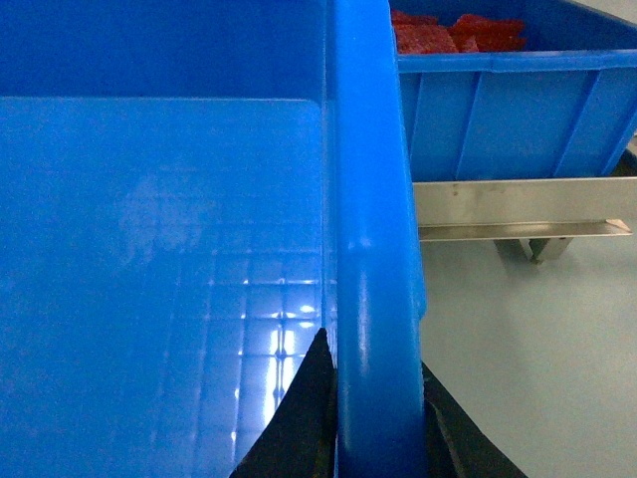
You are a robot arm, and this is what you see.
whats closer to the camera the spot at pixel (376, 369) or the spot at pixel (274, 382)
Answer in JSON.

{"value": "spot at pixel (376, 369)"}

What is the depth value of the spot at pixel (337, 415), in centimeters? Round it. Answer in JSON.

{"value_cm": 7}

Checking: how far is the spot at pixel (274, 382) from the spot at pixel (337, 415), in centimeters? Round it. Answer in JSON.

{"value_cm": 16}

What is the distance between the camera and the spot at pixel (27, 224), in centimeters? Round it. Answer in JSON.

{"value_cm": 26}

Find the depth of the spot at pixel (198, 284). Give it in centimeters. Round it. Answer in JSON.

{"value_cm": 24}

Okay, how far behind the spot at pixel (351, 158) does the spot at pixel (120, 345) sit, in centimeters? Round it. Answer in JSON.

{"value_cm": 14}

